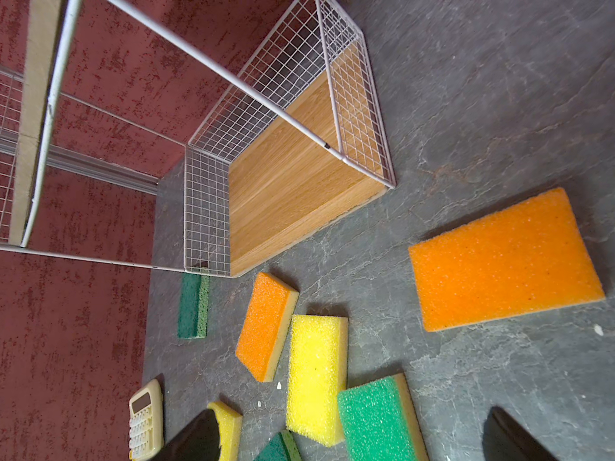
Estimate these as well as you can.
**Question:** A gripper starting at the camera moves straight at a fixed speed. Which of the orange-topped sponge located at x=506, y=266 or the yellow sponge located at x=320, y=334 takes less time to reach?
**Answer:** the orange-topped sponge

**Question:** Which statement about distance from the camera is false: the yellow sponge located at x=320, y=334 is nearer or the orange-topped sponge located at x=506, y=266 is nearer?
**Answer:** the yellow sponge is nearer

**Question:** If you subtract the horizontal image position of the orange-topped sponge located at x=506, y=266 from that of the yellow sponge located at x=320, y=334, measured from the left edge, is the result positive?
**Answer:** no

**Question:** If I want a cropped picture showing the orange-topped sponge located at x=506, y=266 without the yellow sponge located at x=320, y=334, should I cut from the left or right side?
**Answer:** left

